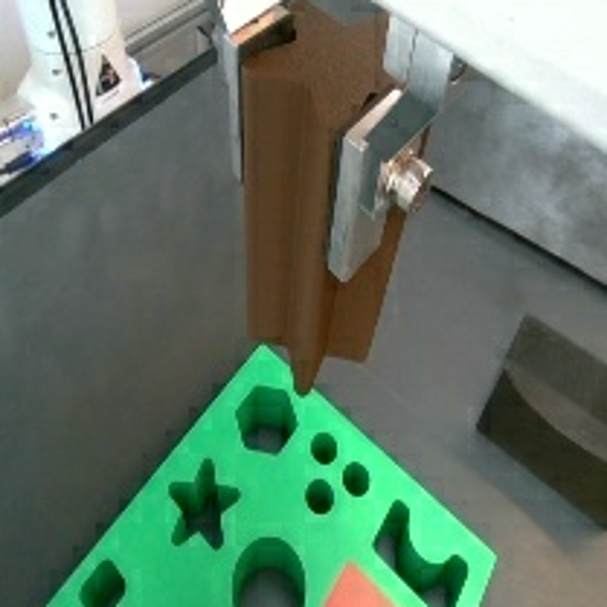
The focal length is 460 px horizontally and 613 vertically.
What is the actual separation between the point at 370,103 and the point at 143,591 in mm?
302

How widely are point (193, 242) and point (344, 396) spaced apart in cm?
18.9

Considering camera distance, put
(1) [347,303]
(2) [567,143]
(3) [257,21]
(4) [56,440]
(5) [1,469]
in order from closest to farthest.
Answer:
(3) [257,21] < (1) [347,303] < (5) [1,469] < (4) [56,440] < (2) [567,143]

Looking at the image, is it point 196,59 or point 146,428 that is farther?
point 196,59

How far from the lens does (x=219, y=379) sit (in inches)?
17.71

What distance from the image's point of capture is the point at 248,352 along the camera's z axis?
47.3cm

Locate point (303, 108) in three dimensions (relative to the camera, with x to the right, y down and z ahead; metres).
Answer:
(0.000, -0.041, 0.128)

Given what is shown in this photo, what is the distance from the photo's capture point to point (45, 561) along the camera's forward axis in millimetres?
344

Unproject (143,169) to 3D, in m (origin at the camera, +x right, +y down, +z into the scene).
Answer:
(-0.148, -0.093, 0.411)

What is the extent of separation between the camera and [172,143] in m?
0.430

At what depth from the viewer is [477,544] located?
13.67 inches

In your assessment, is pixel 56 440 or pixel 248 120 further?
pixel 56 440

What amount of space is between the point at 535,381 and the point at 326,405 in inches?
9.07

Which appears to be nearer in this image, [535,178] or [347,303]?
[347,303]

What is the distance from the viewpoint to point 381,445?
0.439 m

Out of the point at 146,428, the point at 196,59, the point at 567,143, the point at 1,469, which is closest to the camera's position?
the point at 1,469

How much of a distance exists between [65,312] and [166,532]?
15.8cm

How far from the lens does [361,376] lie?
0.477m

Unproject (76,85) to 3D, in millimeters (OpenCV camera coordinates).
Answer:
(-252, -182, 484)

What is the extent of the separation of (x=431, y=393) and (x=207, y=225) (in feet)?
0.851

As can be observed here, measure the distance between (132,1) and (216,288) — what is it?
0.692 meters

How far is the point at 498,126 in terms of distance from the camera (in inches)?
23.64

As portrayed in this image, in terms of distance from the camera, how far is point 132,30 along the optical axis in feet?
2.965
